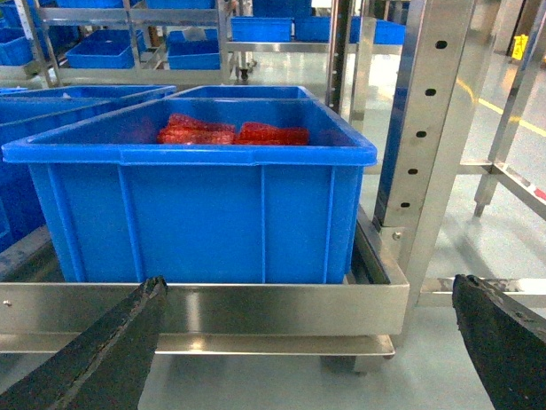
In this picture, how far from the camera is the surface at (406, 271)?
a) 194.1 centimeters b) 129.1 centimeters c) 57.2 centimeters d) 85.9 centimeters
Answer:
c
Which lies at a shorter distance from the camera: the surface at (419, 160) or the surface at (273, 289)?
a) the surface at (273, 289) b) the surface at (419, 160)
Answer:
a
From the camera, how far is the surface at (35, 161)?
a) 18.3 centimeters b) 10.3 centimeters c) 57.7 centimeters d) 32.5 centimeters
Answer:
d
